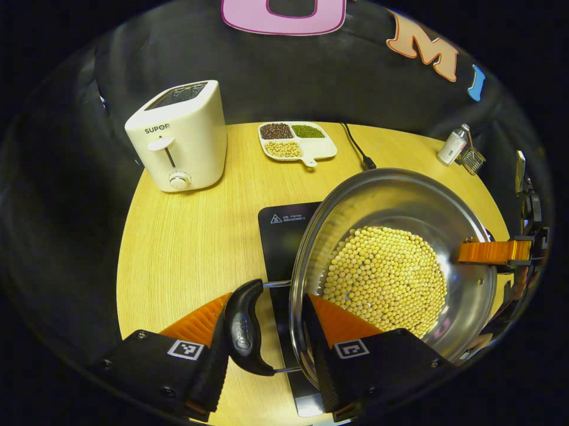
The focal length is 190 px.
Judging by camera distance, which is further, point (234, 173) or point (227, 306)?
point (234, 173)

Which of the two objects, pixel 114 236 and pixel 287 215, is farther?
pixel 114 236

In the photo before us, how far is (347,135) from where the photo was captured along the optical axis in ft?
1.425

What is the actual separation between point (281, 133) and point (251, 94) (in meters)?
0.143

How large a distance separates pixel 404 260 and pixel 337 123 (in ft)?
1.530

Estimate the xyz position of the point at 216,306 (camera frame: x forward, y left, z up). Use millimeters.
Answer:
(104, 44, -70)

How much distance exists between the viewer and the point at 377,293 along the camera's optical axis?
0.151 metres

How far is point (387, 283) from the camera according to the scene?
157mm

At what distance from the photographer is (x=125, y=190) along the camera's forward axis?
40.5cm

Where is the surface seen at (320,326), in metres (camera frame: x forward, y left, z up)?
(0.080, -0.020, -0.066)

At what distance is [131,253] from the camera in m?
0.204

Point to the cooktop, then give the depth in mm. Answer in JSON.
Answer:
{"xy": [284, 236], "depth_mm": 195}

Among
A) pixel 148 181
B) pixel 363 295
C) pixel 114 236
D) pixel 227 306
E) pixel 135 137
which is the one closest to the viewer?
pixel 227 306

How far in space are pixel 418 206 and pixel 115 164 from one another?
65.1 cm

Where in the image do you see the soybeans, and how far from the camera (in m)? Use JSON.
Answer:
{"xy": [386, 277], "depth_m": 0.160}

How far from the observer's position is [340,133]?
0.436 metres

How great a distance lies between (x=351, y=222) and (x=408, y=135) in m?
0.616

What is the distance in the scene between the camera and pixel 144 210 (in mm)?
250

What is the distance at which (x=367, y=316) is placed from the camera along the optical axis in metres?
0.138
